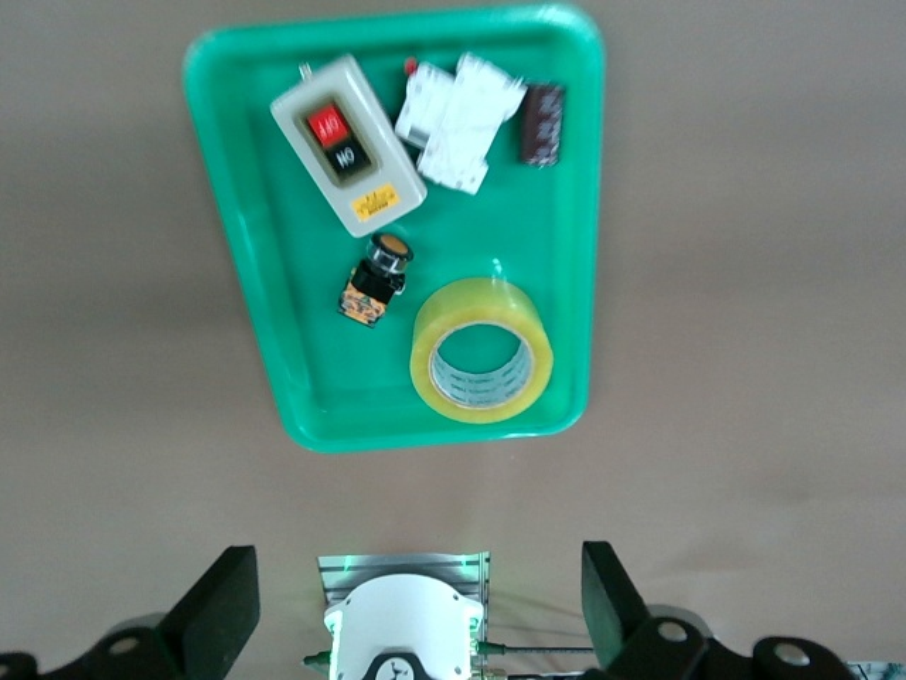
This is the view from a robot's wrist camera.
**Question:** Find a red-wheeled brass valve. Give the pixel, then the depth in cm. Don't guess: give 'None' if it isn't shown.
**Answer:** None

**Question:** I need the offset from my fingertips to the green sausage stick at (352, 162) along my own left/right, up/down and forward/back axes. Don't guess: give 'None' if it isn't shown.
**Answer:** None

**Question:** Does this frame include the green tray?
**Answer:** Yes.

